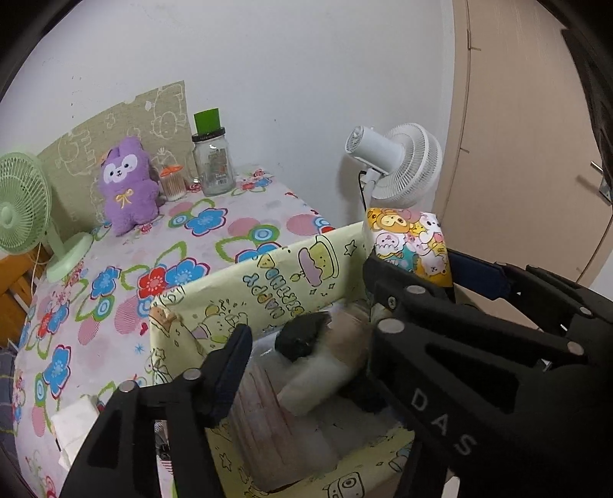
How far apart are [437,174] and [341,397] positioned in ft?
1.972

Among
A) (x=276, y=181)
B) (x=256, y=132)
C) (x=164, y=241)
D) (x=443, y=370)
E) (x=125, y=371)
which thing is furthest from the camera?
(x=256, y=132)

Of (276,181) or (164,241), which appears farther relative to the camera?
(276,181)

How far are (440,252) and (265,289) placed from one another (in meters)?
0.125

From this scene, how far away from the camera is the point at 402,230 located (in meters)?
0.133

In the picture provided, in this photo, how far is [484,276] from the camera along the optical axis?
102mm

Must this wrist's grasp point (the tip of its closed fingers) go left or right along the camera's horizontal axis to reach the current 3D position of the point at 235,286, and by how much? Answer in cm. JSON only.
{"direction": "left", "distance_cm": 5.2}

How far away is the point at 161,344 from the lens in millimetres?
116

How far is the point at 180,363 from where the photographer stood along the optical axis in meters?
0.128

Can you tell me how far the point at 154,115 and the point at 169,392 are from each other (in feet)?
2.010

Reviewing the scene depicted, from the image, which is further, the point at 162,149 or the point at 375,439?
the point at 162,149

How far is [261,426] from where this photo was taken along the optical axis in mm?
146

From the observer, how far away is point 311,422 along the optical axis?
0.516 ft

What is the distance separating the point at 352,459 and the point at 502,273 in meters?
0.154

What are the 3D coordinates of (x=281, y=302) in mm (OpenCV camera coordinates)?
(-23, 29, 192)

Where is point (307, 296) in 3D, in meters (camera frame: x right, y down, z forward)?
(-0.001, 0.025, 0.202)

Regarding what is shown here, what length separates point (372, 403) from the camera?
0.473ft

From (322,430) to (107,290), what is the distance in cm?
36.9

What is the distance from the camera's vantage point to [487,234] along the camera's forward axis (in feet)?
2.773

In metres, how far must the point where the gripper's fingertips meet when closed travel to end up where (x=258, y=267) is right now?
0.060

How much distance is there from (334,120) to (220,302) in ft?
2.261

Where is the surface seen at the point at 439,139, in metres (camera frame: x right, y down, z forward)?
(0.618, -0.609, 0.870)

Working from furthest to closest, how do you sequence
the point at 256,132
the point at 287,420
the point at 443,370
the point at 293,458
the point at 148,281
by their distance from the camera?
the point at 256,132 → the point at 148,281 → the point at 287,420 → the point at 293,458 → the point at 443,370

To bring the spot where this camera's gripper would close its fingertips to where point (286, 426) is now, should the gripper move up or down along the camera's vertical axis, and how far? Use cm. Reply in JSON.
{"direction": "down", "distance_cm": 8.6}

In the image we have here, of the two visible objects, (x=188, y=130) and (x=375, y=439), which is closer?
(x=375, y=439)

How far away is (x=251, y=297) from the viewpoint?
17.2 cm

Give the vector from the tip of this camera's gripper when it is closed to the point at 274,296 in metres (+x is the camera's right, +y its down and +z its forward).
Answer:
(-0.027, -0.012, 0.054)
